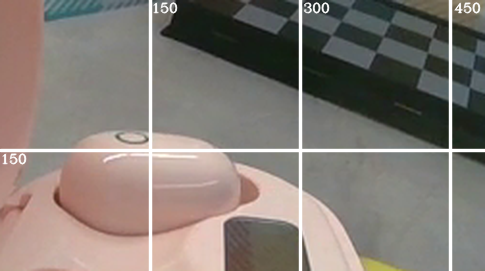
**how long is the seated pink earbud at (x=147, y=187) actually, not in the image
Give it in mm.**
21 millimetres.

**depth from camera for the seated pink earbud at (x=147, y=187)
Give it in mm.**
82 millimetres.

